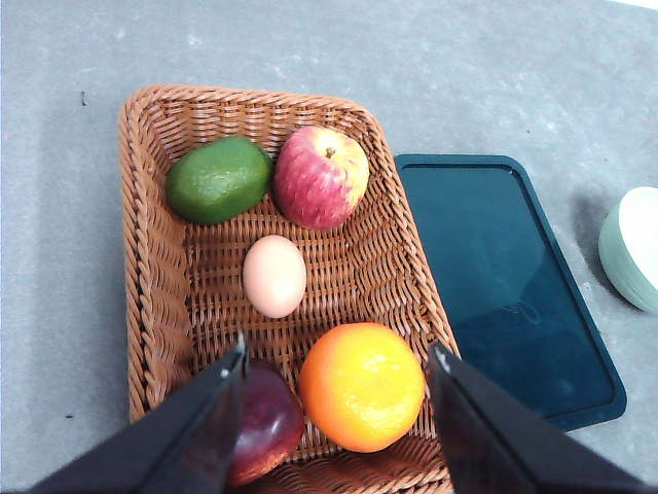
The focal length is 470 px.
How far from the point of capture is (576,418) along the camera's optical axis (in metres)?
0.386

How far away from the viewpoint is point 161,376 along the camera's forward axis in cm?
25.6

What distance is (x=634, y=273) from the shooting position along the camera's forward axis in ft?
1.457

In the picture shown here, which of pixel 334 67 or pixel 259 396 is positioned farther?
pixel 334 67

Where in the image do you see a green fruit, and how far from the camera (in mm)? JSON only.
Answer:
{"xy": [220, 179], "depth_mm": 319}

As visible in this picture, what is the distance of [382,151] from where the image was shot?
378 millimetres

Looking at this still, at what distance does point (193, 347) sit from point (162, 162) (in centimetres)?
14.1

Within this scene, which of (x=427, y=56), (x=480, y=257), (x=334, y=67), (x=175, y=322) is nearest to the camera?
(x=175, y=322)

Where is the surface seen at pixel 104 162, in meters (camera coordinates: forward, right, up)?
(0.369, -0.187, 0.066)

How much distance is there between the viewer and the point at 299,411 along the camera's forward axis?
0.266 meters

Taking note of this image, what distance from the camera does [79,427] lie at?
282mm

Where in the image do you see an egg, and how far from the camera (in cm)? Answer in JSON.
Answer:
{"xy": [275, 277], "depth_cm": 31.3}

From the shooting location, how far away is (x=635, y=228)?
0.516 meters

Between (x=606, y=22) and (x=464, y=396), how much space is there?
34.54 inches

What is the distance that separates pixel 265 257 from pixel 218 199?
52 millimetres

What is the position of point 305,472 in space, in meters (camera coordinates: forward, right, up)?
(0.286, -0.022, -0.138)

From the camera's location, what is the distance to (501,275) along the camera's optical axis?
0.436 metres

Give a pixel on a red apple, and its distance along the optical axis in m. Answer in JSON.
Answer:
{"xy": [321, 176], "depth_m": 0.327}

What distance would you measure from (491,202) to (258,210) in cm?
24.2

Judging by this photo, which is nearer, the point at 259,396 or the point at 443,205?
the point at 259,396

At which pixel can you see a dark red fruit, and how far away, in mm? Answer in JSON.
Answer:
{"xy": [264, 423], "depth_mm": 248}
